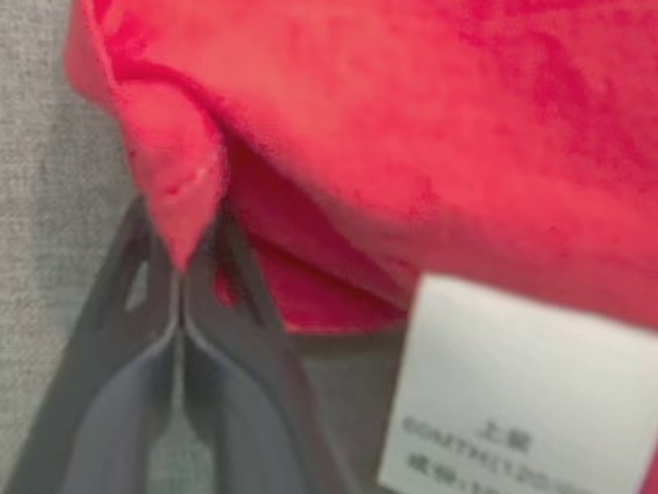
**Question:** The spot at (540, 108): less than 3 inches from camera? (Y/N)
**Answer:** N

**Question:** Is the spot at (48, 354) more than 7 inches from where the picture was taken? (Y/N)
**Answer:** N

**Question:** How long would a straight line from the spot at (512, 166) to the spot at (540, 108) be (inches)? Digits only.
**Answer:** 0.3

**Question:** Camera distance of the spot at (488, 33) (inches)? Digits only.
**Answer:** 3.8

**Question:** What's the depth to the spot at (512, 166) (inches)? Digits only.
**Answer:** 3.6

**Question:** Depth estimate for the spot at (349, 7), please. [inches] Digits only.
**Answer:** 3.9

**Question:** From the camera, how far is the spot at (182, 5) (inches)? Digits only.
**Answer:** 3.9

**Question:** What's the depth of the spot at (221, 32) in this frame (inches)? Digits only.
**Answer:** 3.8

